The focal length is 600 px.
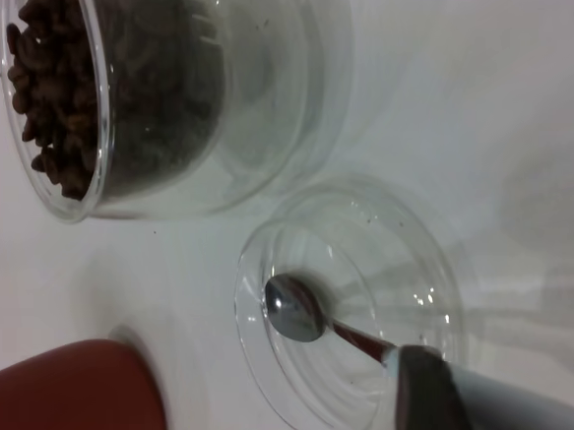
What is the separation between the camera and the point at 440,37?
15.6 cm

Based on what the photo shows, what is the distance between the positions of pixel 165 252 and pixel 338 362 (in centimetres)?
12.4

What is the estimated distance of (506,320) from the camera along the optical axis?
0.506 ft

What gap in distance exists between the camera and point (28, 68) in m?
0.187

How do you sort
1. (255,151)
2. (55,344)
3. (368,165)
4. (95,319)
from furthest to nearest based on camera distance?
(55,344) → (95,319) → (255,151) → (368,165)

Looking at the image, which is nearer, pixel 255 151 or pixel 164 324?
pixel 255 151

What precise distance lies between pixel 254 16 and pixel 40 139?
0.077 metres

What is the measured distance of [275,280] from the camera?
0.694ft

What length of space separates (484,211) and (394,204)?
2.9cm

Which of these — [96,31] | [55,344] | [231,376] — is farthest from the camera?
[55,344]

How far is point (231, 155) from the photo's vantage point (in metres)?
0.235

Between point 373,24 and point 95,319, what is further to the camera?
point 95,319

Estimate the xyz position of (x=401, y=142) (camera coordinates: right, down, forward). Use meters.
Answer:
(0.032, -0.021, 0.171)

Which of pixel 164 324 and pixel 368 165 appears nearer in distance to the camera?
pixel 368 165

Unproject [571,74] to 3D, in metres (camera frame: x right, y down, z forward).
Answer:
(0.061, -0.030, 0.132)

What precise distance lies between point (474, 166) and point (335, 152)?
0.050 metres

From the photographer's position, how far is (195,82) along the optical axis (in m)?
0.175

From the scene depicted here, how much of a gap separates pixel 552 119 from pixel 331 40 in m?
0.074

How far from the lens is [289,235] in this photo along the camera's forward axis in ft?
0.703

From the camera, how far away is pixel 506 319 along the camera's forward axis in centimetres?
15.4

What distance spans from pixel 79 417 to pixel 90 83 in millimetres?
196

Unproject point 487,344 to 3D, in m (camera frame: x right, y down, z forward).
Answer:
(0.053, 0.034, 0.160)

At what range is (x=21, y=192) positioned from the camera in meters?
0.483
